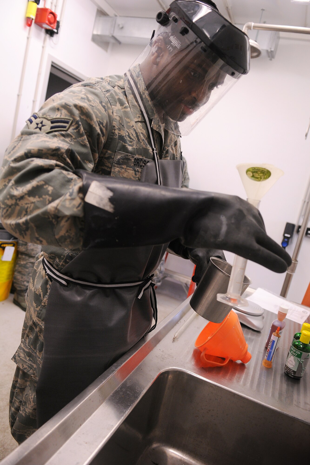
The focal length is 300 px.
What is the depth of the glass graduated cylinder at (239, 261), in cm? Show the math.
Edge pixels: (247, 199), (234, 306)
Actual size ~ 24.7 cm
Size in pixels = sqrt((247 - 234)**2 + (306 - 199)**2) = 108 px
Distance = focal length * actual size / size in pixels = 300 * 24.7 / 108 = 68.6 cm
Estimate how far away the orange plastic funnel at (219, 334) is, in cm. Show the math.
Edge pixels: (229, 312), (247, 362)
Actual size ~ 19.3 cm
Size in pixels = sqrt((247 - 229)**2 + (362 - 312)**2) = 53 px
Distance = focal length * actual size / size in pixels = 300 * 19.3 / 53 = 109.2 cm
